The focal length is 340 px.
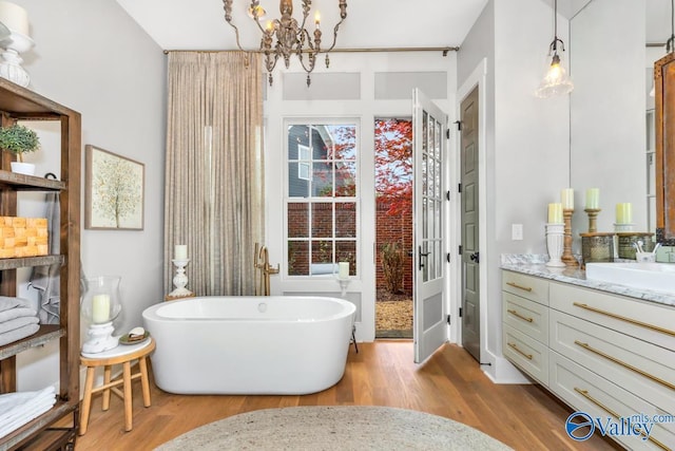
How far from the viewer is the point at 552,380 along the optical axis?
2020 mm

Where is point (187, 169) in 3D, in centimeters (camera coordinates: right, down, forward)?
(-143, -53, 326)

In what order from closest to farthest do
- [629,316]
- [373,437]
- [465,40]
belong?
[629,316]
[373,437]
[465,40]

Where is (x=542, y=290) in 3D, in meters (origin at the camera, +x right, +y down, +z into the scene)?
(1.25, 0.40, 2.10)

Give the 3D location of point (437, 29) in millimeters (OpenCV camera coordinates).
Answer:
(881, -1733, 3033)

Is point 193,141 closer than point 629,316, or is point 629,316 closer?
point 629,316

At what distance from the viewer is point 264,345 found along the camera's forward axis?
228 centimetres

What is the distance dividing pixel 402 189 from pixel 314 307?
118 inches

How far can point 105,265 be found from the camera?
2561mm

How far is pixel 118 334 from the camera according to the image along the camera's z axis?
2715 mm

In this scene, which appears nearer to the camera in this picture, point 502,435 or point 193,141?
point 502,435

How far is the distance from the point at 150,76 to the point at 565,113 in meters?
3.49

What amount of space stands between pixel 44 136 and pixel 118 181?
694 mm

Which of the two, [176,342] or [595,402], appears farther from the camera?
[176,342]

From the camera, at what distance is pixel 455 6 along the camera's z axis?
107 inches

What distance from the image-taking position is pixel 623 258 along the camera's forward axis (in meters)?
2.16

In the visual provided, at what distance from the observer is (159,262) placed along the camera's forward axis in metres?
3.26

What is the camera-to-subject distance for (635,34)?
212 cm

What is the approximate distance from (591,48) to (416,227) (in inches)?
69.7

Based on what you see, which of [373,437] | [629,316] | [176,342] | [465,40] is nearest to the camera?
[629,316]

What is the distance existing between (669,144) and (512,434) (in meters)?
1.79

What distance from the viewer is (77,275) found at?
172 cm

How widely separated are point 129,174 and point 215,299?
1249mm
